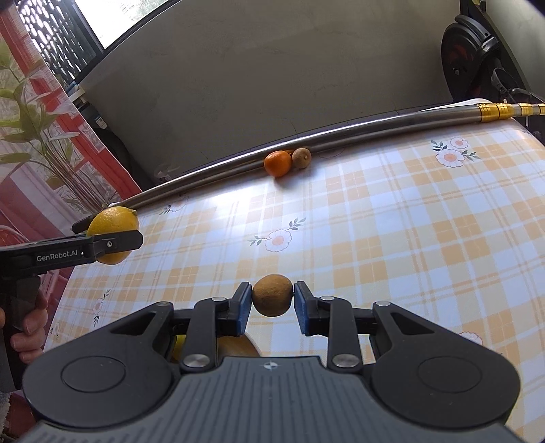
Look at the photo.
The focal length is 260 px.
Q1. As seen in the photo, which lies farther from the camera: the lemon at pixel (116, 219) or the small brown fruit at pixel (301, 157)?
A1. small brown fruit

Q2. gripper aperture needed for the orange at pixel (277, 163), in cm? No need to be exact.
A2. 4

